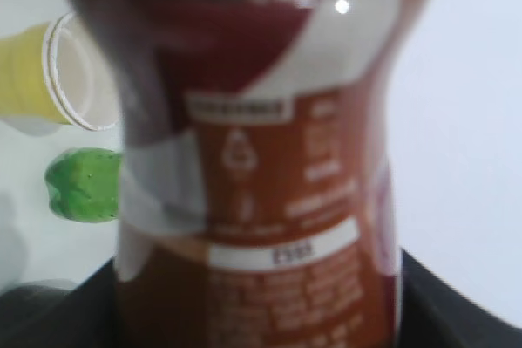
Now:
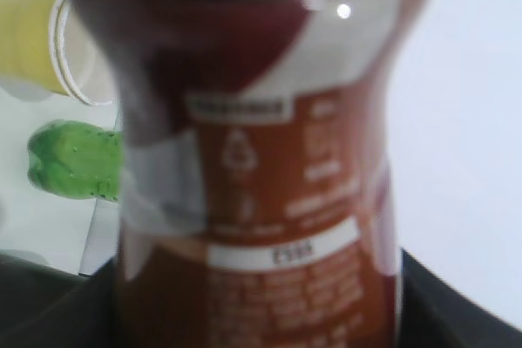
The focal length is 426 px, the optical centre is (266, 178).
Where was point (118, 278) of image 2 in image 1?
on the gripper
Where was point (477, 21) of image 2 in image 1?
out of view
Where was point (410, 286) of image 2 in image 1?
on the gripper
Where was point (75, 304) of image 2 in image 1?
on the gripper
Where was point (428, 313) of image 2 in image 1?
on the gripper
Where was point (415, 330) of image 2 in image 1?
on the gripper
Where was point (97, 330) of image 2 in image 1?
on the gripper
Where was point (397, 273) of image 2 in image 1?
on the gripper
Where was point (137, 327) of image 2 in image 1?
on the gripper
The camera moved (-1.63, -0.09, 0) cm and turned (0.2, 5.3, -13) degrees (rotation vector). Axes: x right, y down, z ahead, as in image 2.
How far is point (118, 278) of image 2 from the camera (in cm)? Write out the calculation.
Match in image 1: it moves with the camera, so can't triangulate
Depth ~ 8.9 cm
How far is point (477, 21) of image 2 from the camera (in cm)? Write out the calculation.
Match in image 1: out of view, so can't triangulate
Depth ~ 48.3 cm
